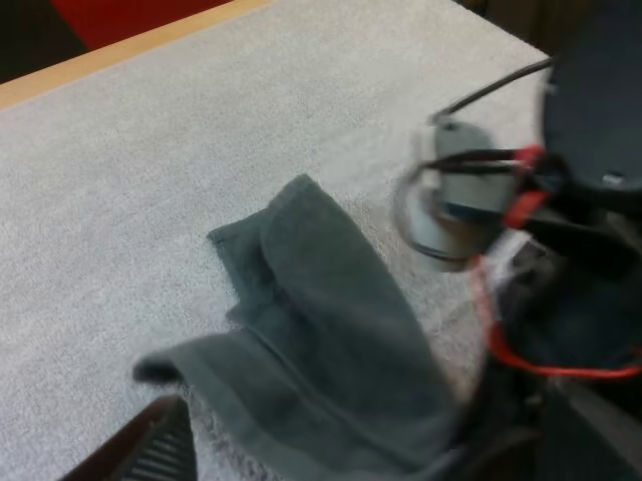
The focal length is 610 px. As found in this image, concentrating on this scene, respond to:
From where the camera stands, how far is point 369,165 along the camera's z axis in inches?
22.05

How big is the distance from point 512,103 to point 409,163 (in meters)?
0.136

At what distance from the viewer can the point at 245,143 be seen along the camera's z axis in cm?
56.9

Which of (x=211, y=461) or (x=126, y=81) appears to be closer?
(x=211, y=461)

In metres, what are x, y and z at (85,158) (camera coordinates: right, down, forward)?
(-0.222, -0.083, 0.554)

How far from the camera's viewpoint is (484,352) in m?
0.452

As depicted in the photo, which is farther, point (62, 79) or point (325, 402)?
point (62, 79)

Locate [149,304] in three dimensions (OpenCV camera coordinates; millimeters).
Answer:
(-140, 41, 469)

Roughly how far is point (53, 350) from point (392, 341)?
0.244m

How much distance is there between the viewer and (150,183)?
53.8 centimetres

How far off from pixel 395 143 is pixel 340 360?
246 millimetres

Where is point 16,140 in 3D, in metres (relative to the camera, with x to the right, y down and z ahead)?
(-0.290, -0.101, 0.564)

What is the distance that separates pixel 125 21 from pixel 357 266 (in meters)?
0.410

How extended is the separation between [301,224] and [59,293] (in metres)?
0.193

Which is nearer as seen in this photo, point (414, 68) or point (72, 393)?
point (72, 393)

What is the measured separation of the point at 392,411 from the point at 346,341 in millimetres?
58

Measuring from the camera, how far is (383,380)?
1.302 ft

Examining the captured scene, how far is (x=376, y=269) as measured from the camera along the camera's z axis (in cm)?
48.3

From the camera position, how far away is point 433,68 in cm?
63.4

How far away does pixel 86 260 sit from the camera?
0.490m

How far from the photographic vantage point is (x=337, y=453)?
370mm
